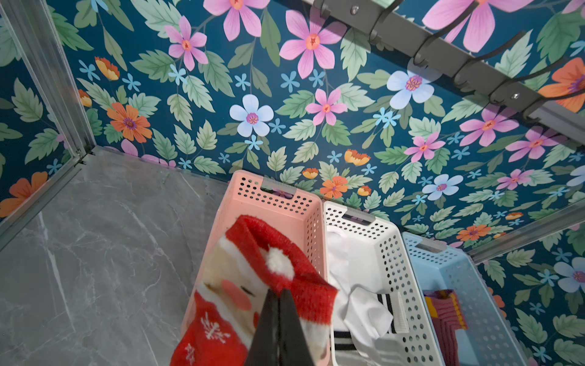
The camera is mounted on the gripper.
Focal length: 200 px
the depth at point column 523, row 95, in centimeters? about 31.9 cm
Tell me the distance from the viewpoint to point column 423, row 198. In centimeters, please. about 55.7 cm
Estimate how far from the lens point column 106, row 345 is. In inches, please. about 11.0 in
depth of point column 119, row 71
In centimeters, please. about 36.6 cm
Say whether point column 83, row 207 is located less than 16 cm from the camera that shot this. nope
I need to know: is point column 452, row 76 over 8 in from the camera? yep
